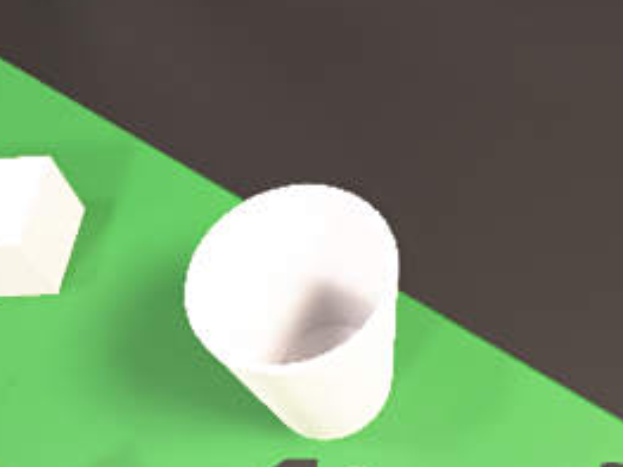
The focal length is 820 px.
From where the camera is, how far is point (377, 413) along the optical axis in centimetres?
41.2

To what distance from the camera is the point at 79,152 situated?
539mm

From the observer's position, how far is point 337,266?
1.306 feet

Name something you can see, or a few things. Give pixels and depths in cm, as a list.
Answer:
- cup [302, 304]: 42.1 cm

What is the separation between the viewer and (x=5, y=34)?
1743mm
